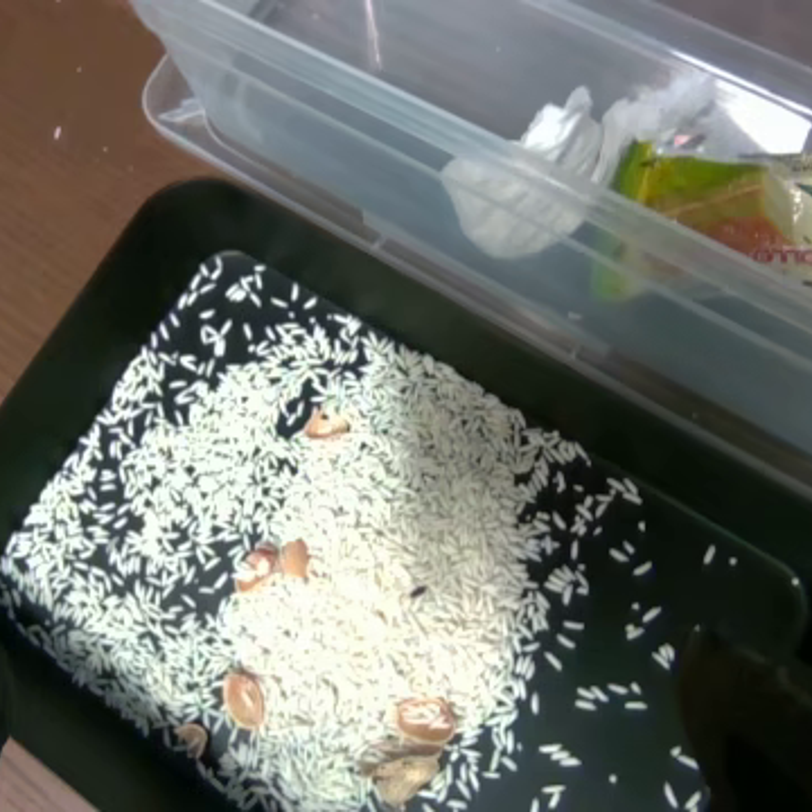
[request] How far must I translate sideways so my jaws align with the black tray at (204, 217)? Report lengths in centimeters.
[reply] left by 4.9
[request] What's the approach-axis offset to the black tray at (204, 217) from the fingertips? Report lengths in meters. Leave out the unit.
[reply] 0.205
